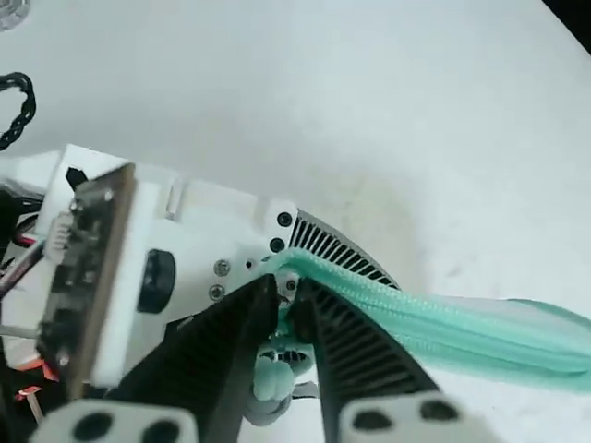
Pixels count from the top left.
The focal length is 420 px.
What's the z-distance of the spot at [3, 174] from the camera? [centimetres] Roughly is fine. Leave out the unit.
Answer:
13
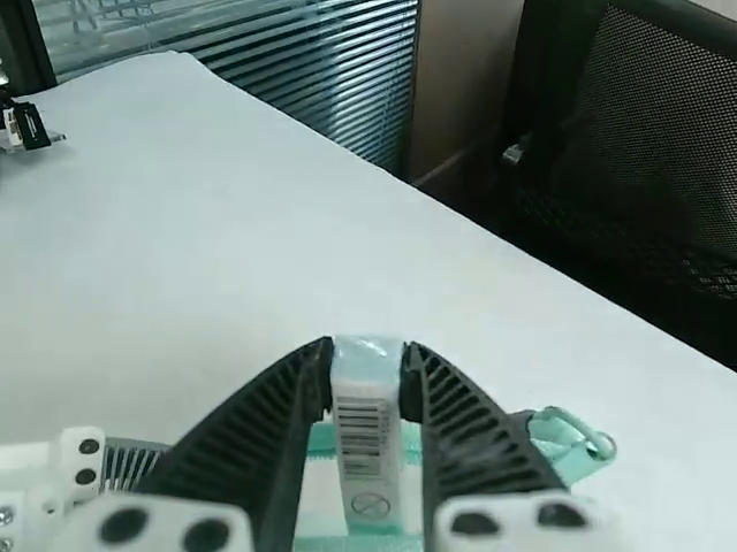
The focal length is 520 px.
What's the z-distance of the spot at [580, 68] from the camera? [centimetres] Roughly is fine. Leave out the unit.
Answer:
72
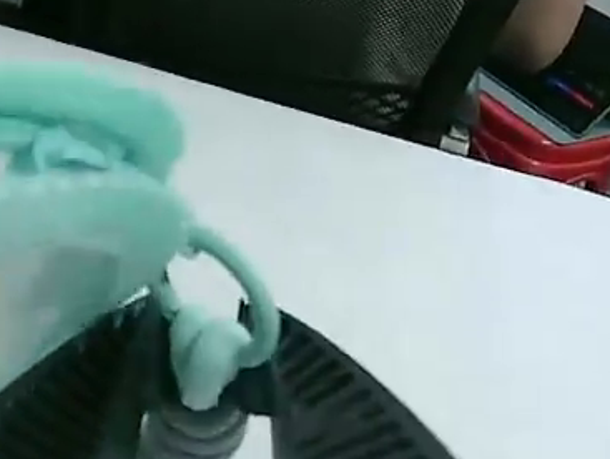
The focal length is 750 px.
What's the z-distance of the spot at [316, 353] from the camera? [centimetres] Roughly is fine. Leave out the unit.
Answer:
12
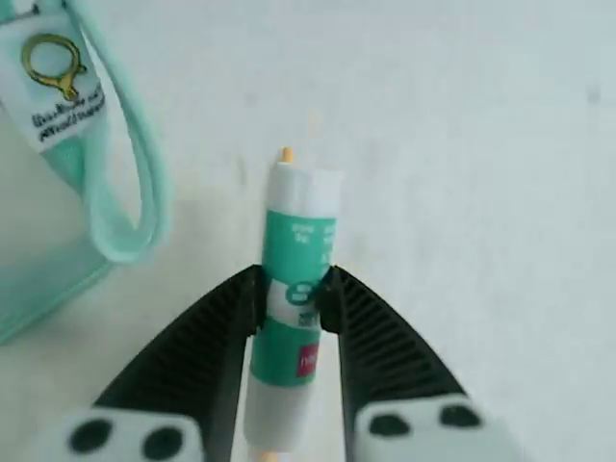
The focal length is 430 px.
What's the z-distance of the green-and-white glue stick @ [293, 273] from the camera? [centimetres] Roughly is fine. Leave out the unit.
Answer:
13
